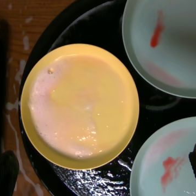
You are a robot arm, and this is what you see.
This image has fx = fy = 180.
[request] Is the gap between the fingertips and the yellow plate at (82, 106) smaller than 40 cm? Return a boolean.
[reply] true
